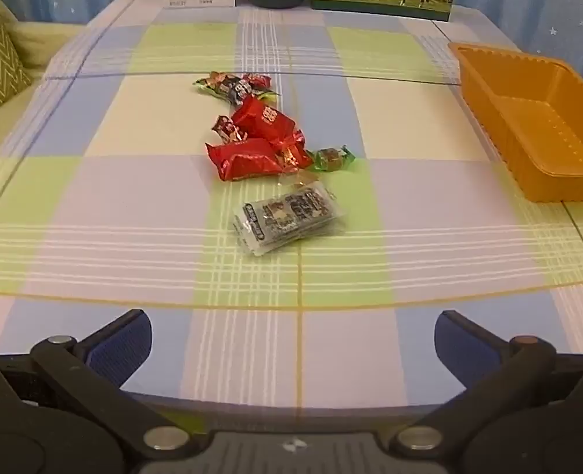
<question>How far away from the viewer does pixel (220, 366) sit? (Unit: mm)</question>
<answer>About 280 mm.</answer>
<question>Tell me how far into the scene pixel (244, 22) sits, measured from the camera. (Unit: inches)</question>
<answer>About 25.6 in.</answer>
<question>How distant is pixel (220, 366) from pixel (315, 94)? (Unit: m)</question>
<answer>About 0.355 m.</answer>
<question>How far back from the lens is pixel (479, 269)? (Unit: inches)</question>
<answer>About 13.6 in.</answer>
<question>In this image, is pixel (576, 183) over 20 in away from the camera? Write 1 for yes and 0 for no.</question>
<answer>0</answer>
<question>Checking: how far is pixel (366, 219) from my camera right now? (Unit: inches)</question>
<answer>About 14.8 in.</answer>
